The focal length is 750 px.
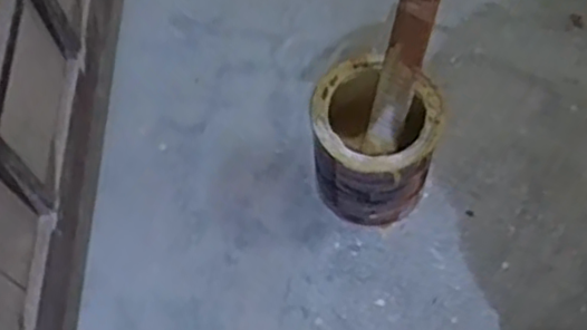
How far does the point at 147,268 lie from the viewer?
683 mm

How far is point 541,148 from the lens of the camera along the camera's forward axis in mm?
714

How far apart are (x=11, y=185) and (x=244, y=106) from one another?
0.850ft

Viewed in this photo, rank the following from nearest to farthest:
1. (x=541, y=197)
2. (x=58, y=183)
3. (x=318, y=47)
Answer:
1. (x=58, y=183)
2. (x=541, y=197)
3. (x=318, y=47)

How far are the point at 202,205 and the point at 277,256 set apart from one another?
0.288 feet

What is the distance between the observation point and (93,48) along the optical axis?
697 millimetres

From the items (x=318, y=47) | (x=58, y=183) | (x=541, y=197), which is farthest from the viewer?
(x=318, y=47)

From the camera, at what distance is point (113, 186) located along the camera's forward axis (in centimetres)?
71.5

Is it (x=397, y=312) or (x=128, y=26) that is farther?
(x=128, y=26)

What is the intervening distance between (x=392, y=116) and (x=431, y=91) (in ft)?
0.138

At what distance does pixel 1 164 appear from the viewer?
0.529 metres

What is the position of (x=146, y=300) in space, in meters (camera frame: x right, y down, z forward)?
(-0.131, 0.122, 0.673)

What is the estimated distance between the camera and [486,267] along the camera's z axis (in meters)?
0.670

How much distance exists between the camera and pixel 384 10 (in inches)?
31.01

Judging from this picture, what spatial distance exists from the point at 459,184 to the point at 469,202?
2.0 cm

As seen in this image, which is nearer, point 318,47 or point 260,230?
point 260,230

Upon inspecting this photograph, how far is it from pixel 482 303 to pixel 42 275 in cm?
37.2

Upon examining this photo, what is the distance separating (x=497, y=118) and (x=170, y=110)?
317mm

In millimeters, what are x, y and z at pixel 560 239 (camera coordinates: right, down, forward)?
(248, 69, 684)

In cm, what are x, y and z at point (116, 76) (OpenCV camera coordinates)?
(-17.5, -8.7, 76.5)

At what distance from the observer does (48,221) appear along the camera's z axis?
605 millimetres

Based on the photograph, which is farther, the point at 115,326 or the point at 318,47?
the point at 318,47

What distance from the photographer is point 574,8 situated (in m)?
0.779
